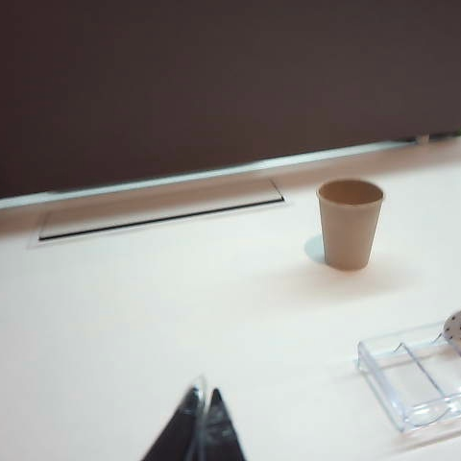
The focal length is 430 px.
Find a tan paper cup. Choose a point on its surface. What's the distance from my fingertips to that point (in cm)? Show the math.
Where the fingertips would meet: at (202, 406), depth ≈ 9.5 cm
Tan paper cup: at (357, 218), depth ≈ 47.0 cm
Forward = object depth − fingertip depth = 47.0 − 9.5 = 37.5 cm
Right of the fingertips ≈ 13.0 cm
Down from the fingertips ≈ -5.2 cm
Distance = √(forward² + right² + down²) = √(37.5² + 13.0² + (-5.2)²) = 40.0 cm
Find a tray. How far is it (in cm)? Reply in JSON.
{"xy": [430, 379], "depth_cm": 37.7}
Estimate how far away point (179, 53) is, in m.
0.65
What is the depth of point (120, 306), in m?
0.49
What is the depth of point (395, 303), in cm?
46.7
